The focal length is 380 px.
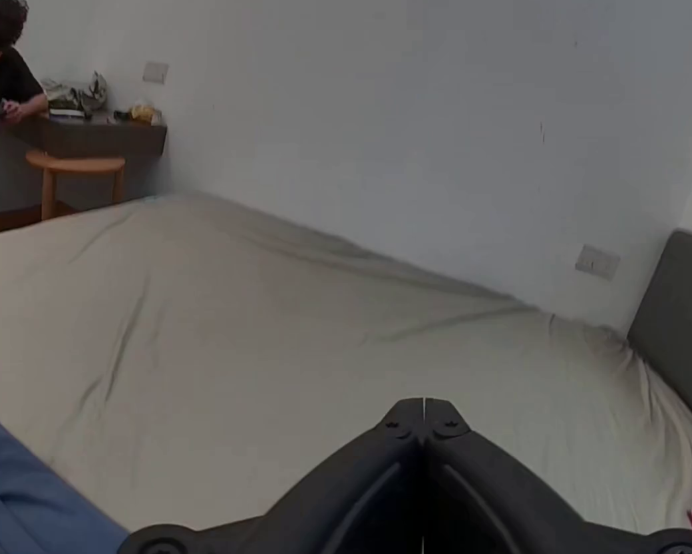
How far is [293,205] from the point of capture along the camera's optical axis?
1.551 meters

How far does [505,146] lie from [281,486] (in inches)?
49.75

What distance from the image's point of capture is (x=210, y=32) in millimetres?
1450

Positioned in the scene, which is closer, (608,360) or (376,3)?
(608,360)

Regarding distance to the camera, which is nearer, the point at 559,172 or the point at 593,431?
the point at 593,431

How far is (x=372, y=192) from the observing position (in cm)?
143.0

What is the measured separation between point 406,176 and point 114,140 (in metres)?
1.250

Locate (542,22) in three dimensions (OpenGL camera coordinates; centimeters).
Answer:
(68.5, 94.1, -104.2)

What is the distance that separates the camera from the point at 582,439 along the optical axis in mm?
639

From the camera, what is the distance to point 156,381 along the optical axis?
583 millimetres

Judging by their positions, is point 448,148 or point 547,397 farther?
point 448,148

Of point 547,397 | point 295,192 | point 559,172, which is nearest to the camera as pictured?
point 547,397

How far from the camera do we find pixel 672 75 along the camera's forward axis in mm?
919

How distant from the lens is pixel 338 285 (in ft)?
3.677

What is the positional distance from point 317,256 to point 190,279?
0.486 metres

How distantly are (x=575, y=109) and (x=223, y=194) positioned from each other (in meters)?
1.503

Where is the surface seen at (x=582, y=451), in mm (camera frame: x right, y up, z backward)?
(451, -368, -606)

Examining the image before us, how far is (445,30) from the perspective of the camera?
3.828 feet

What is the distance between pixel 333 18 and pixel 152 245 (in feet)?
3.523

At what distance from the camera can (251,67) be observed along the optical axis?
1.437 metres

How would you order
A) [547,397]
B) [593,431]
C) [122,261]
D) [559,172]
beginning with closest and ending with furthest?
[593,431]
[547,397]
[122,261]
[559,172]

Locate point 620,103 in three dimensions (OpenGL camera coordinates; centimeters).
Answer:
(99.4, 64.3, -103.5)

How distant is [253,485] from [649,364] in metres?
1.296
